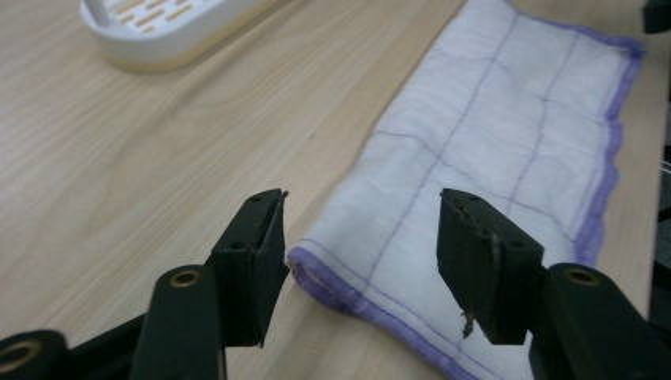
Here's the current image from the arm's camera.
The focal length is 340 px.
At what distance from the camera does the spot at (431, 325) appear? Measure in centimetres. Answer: 15.1 cm
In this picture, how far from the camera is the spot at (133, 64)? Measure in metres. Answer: 0.202 m
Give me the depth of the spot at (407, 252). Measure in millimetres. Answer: 167 mm
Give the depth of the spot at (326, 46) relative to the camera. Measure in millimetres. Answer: 241 mm
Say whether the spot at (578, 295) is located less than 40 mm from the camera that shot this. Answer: No
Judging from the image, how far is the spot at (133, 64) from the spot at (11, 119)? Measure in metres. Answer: 0.068 m
